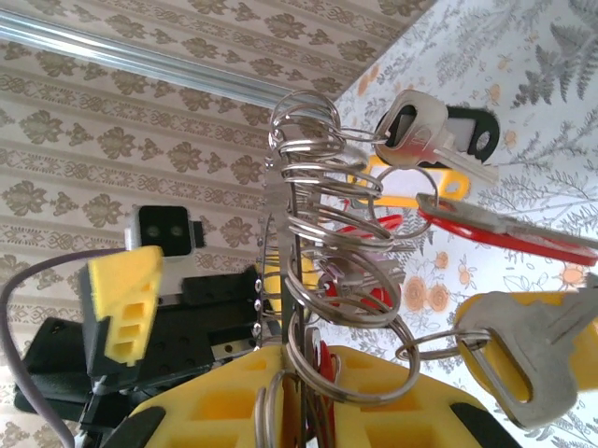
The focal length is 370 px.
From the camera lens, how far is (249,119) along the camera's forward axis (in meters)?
0.834

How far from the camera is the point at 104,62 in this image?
28.93 inches

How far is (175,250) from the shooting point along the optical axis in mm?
273

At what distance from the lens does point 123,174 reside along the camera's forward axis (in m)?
0.740

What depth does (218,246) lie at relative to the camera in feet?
2.583

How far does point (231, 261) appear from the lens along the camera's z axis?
0.793m

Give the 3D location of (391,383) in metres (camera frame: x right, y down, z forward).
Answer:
(0.018, 0.031, 0.071)

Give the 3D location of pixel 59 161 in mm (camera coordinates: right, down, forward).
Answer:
(-473, -121, 704)

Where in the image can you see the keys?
(423, 130)

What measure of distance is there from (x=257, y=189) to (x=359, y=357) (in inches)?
29.96

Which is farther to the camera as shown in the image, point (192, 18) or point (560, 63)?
point (192, 18)

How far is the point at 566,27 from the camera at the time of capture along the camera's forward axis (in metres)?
0.292

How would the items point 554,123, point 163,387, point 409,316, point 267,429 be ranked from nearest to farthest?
point 267,429, point 163,387, point 554,123, point 409,316

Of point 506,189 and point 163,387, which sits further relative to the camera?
point 506,189

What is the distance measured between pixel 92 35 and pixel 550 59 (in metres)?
0.774

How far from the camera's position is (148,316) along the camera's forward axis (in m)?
0.183

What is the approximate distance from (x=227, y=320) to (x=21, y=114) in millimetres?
703

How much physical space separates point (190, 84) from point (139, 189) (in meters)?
0.253
